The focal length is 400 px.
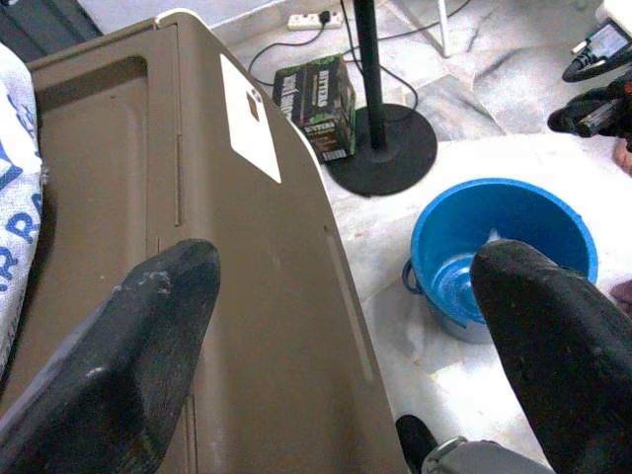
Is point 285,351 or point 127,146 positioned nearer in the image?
point 285,351

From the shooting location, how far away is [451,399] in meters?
0.756

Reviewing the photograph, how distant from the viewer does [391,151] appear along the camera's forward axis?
1001 millimetres

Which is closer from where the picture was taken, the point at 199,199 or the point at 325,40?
the point at 199,199

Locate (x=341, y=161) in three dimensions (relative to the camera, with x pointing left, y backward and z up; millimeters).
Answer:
(-62, -1018, 193)

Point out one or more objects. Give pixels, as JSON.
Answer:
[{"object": "brown lid", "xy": [248, 295]}]

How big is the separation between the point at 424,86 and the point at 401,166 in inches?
10.89

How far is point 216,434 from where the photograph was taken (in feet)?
0.472

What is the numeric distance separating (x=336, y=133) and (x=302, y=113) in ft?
0.305

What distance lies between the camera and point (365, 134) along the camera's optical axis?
1.035 meters

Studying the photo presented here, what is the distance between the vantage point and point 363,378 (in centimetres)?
27.9

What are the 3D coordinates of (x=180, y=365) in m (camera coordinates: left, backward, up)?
(0.026, -0.077, -0.024)

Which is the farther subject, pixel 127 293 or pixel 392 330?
pixel 392 330

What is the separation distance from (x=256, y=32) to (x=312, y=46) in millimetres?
218

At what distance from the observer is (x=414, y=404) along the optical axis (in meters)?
0.765

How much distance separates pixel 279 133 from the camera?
0.329 m

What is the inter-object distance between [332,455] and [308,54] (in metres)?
1.239

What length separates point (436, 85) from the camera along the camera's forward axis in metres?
1.082
